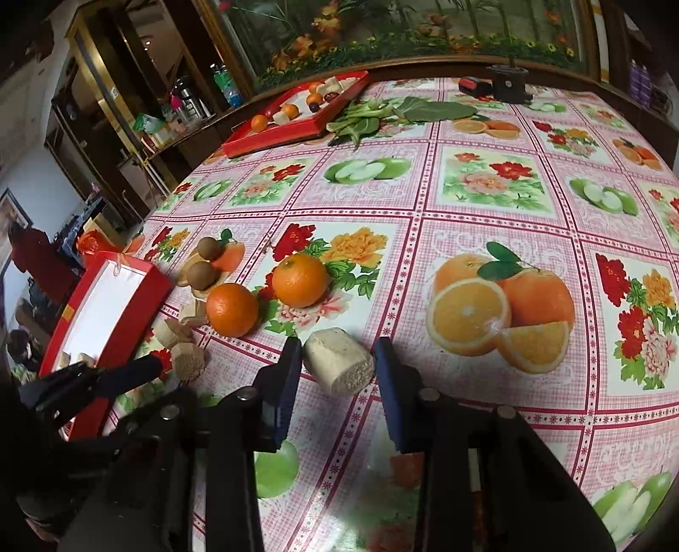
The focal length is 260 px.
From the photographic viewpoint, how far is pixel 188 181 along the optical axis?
402 millimetres

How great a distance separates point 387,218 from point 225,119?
146.5cm

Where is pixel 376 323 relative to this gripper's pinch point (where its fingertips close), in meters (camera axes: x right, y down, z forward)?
(0.021, -0.013, 0.011)

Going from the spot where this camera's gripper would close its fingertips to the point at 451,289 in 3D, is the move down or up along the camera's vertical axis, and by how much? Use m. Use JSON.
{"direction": "up", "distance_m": 0.031}

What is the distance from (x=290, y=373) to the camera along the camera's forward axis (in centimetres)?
9.3

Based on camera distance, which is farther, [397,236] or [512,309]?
[397,236]

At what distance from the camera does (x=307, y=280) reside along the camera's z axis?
0.145 meters

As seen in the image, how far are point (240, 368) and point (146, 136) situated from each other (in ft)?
7.014

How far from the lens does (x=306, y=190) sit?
0.245 m

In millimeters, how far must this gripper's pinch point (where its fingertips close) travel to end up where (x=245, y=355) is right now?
64

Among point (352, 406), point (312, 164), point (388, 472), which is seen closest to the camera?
point (388, 472)

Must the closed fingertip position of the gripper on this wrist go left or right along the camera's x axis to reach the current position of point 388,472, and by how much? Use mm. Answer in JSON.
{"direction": "right", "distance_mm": 22}

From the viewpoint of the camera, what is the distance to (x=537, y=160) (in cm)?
17.8

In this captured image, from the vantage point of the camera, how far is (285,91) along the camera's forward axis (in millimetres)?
1054

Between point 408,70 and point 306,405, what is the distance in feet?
4.008

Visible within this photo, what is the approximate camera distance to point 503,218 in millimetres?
153

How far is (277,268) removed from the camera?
154mm

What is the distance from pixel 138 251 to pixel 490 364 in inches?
17.23

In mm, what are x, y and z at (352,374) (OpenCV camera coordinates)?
(7, 41, 108)

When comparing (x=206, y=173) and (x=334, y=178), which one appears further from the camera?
(x=206, y=173)

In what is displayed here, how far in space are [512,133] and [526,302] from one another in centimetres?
23.1

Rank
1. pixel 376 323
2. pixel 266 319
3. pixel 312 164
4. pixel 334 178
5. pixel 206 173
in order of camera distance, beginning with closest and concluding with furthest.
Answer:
pixel 376 323
pixel 266 319
pixel 334 178
pixel 312 164
pixel 206 173

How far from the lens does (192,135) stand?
1238mm

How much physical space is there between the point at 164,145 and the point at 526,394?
2.147 m

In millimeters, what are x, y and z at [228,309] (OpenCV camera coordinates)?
(-63, 17, 144)

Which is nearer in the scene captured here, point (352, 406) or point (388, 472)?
point (388, 472)

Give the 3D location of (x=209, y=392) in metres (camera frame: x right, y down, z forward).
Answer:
(-0.082, 0.073, 0.143)
